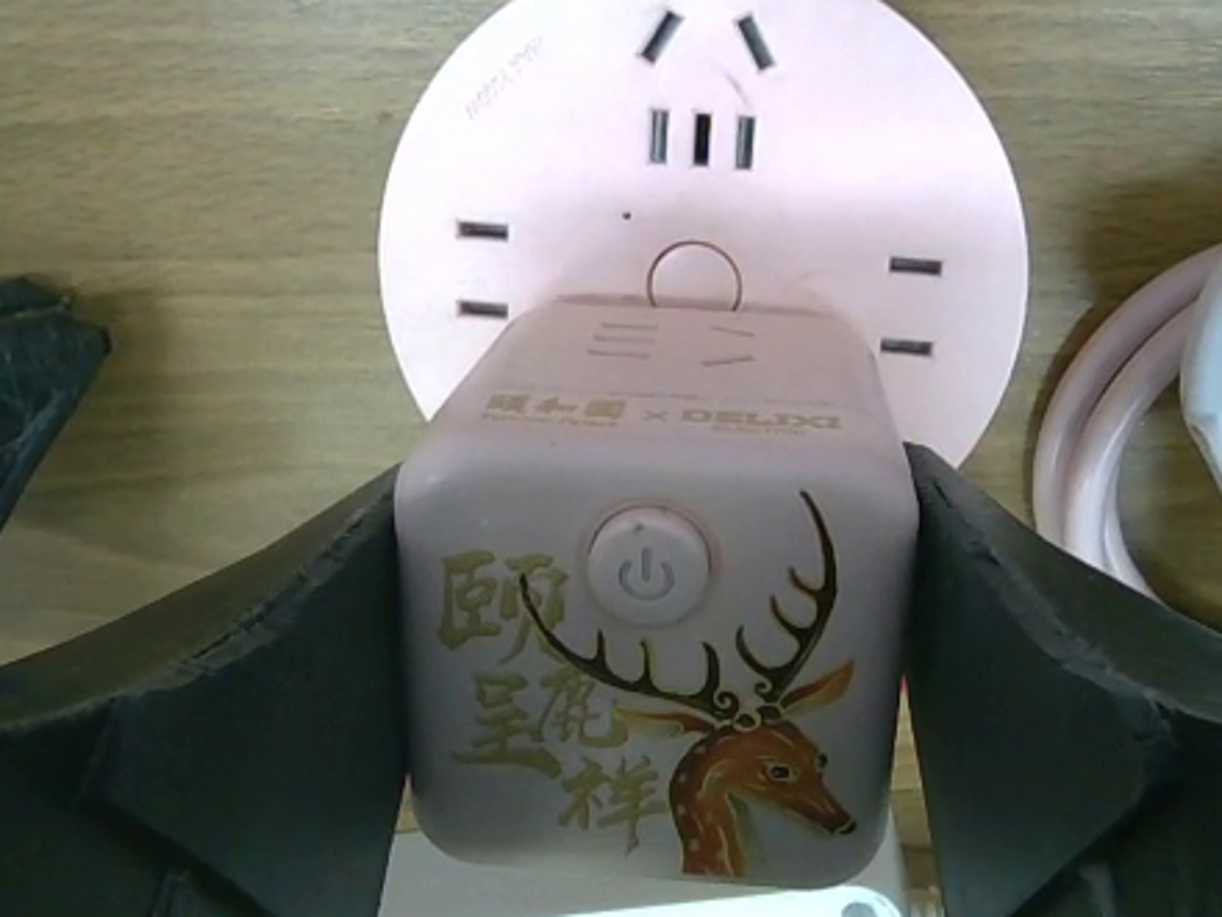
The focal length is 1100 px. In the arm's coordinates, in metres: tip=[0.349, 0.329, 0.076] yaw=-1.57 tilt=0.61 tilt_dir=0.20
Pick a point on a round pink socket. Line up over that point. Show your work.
Round pink socket: pixel (701, 165)
Where the gripper would land: (666, 480)
Gap right in the picture ≈ 0.001 m
Gap up in the picture ≈ 0.040 m
Picture right, in the arm's axes = (cos(yaw), sin(yaw)) = (cos(-1.57), sin(-1.57)) = (0.001, -1.000)
Picture up, in the arm's axes = (-sin(yaw), cos(yaw)) = (1.000, 0.001)
Move = gap right × picture right + gap up × picture up = 0.001 × (0.001, -1.000) + 0.040 × (1.000, 0.001) = (0.040, -0.001) m
New position = tip + move = (0.349, 0.329) + (0.040, -0.001) = (0.389, 0.328) m
Length of the move = √(0.040² + (-0.001)²) = 0.040 m
Lined up before the move (within 0.02 m)? 0.040 ≥ 0.02, so no
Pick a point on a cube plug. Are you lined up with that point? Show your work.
Cube plug: pixel (654, 609)
Where the gripper would land: (666, 480)
Gap right in the picture ≈ 0.004 m
Gap up in the picture ≈ 0.001 m
Picture right, in the arm's axes = (cos(yaw), sin(yaw)) = (cos(-1.57), sin(-1.57)) = (0.001, -1.000)
Picture up, in the arm's axes = (-sin(yaw), cos(yaw)) = (1.000, 0.001)
Move = gap right × picture right + gap up × picture up = 0.004 × (0.001, -1.000) + 0.001 × (1.000, 0.001) = (0.001, -0.004) m
New position = tip + move = (0.349, 0.329) + (0.001, -0.004) = (0.350, 0.325) m
Length of the move = √(0.001² + (-0.004)²) = 0.004 m
Lined up (within 0.02 m)? 0.004 < 0.02, so yes
